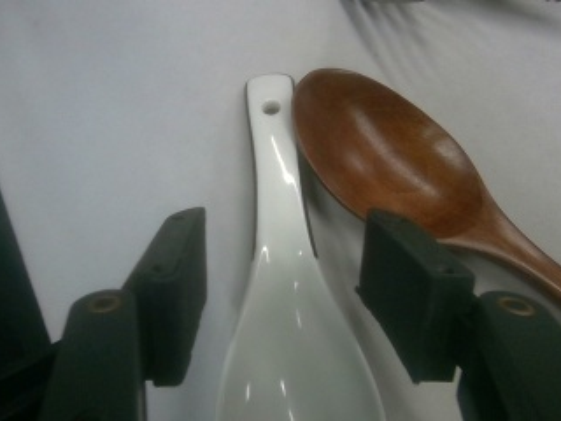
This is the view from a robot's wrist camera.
<question>From this vantage point, how far off is the white ceramic spoon at pixel 283,290 in cm?</question>
<answer>10.9 cm</answer>
<question>Tell me how far it is between the white ceramic spoon at pixel 283,290 and point 523,306. In cm, please.</question>
<answer>5.8 cm</answer>
<question>How far away does the brown wooden spoon at pixel 395,167 sit from the point where this was shot in cm?</question>
<answer>11.3 cm</answer>
<question>Please tell me the depth of point 523,306 as seen from the camera. In cm, please.</question>
<answer>6.7 cm</answer>
<question>Estimate the distance between the camera and point 546,111. In cm, please.</question>
<answer>13.4 cm</answer>
